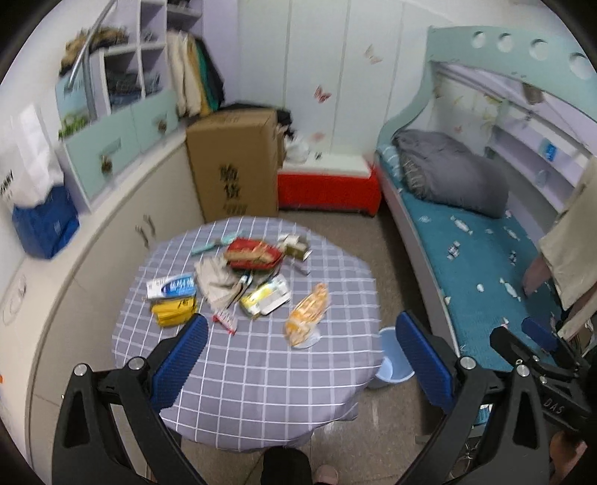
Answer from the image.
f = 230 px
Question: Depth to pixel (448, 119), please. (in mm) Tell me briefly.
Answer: The camera sees pixel (448, 119) at a depth of 1378 mm.

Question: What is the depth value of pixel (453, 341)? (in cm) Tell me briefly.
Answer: Seen from the camera, pixel (453, 341) lies at a depth of 67.8 cm.

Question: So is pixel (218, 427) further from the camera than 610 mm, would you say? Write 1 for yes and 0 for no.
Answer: 0

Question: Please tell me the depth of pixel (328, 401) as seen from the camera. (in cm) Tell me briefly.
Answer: The depth of pixel (328, 401) is 32.4 cm.

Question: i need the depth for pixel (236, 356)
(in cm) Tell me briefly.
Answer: In this image, the depth of pixel (236, 356) is roughly 37.5 cm.

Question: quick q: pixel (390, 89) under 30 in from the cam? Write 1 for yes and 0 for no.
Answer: 0

